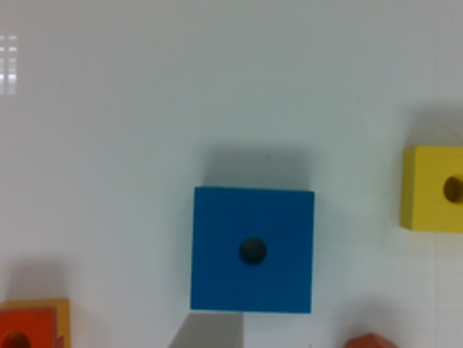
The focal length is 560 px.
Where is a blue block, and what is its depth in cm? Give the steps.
Pixel: (236, 277)
Edge pixels: (251, 309), (254, 189)
Apparent span = √((254 - 251)² + (309 - 189)²) = 120 px
Real span ≈ 6.8 cm
Depth = focal length × real span / apparent span = 560 × 6.8 / 120 = 31.7 cm
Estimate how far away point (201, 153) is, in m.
0.347
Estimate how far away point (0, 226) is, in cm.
34.6
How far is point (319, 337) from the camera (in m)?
0.347
